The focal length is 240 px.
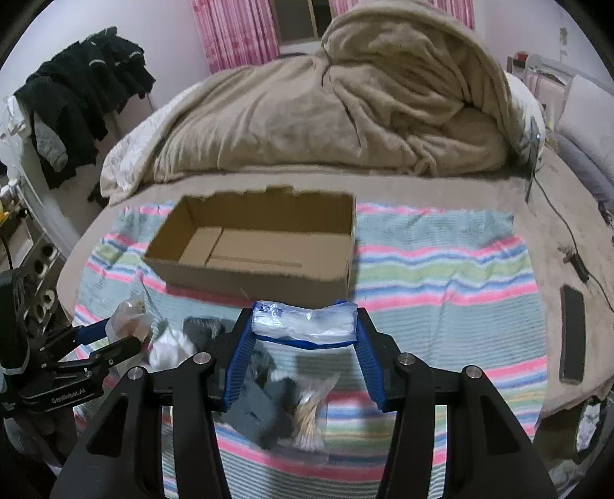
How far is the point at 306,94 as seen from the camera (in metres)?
0.41

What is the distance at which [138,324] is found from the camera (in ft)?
0.58

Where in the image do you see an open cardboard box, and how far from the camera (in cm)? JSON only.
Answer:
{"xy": [253, 245], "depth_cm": 32.5}

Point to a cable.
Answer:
(556,215)

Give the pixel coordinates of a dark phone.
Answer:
[571,333]

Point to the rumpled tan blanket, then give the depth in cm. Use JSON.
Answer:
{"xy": [345, 115], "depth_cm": 40.7}

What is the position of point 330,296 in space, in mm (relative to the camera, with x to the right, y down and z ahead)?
(26, 42, 217)

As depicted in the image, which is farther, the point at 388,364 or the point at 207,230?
the point at 207,230

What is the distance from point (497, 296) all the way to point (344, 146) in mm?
370

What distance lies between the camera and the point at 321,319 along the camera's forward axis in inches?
4.52

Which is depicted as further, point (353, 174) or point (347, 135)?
point (353, 174)

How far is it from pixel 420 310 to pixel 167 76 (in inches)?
106.50

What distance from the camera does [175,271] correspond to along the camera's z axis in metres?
0.25

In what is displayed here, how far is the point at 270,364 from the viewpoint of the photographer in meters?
0.22

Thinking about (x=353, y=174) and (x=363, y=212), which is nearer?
(x=363, y=212)

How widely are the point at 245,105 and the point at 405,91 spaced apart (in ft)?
1.16

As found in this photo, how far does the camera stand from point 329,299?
222mm

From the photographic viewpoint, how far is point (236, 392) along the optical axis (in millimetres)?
71

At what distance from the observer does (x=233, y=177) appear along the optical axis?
1.701 ft

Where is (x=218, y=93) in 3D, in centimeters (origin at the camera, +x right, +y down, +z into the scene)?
(-25.8, -48.4, 57.0)

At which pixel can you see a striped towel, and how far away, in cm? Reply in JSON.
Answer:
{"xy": [441, 268], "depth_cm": 25.0}

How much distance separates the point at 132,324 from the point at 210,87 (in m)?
0.70

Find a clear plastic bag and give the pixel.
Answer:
(128, 315)
